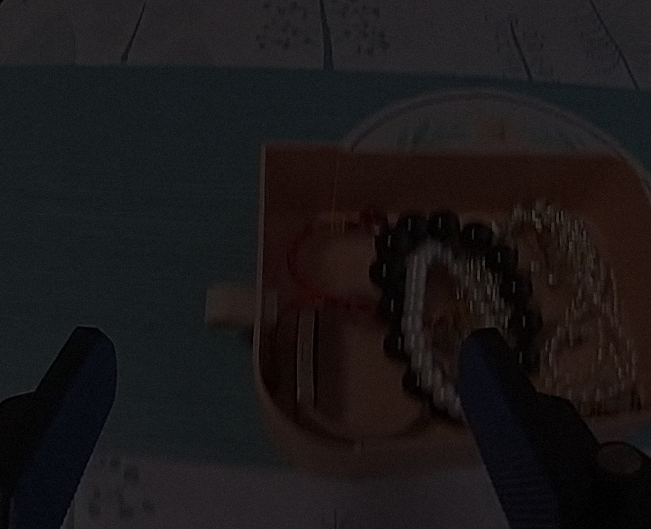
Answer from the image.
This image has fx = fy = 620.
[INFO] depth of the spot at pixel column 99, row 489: 22.5 cm
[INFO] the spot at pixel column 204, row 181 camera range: 30.9 cm
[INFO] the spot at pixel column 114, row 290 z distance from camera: 27.3 cm
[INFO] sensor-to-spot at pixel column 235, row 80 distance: 35.0 cm
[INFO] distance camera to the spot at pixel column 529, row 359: 24.9 cm
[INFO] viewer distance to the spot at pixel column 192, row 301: 27.3 cm
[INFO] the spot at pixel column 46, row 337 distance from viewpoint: 25.8 cm
